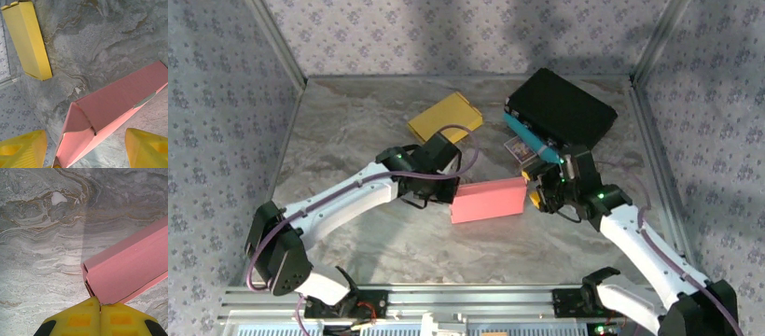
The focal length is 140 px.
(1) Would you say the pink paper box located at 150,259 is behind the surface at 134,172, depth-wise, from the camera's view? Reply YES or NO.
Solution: NO
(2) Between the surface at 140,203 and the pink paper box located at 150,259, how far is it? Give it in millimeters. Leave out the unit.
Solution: 150
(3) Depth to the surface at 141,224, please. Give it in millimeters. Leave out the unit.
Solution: 224
